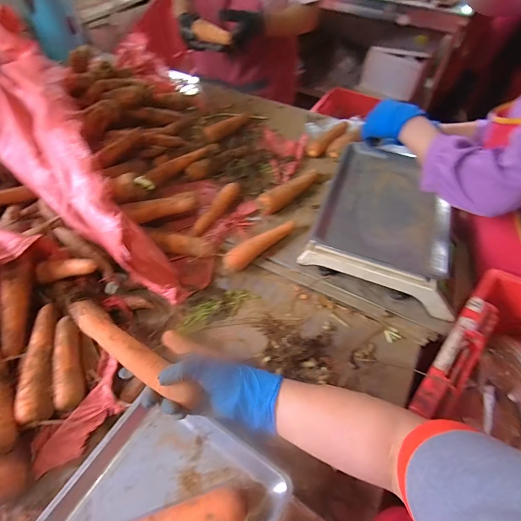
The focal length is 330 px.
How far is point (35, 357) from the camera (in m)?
0.534
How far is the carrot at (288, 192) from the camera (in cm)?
81.4
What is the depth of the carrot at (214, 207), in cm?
77.5
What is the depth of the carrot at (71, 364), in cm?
55.3
